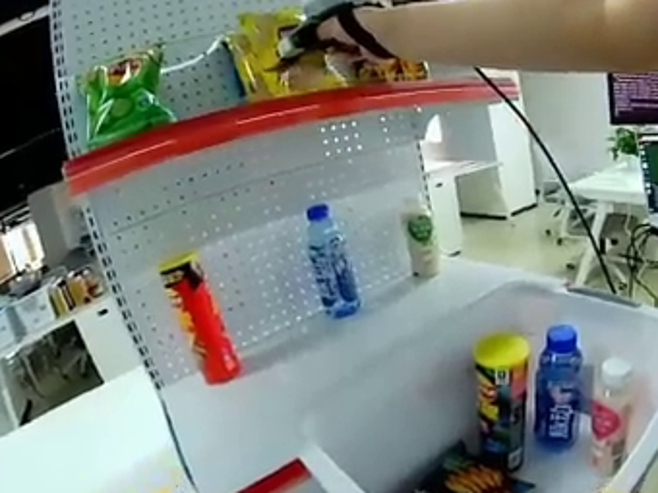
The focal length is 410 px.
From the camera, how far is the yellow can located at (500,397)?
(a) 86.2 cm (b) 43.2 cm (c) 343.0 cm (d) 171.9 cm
(b)
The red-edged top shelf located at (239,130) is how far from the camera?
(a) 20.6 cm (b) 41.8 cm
(b)
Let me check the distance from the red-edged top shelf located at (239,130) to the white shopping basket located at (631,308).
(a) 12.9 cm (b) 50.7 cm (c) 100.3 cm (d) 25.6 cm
(b)
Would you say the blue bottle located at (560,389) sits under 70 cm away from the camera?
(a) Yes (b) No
(a)
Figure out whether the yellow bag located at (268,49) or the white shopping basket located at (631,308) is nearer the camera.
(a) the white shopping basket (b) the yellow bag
(a)
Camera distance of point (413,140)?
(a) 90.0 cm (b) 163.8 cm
(a)
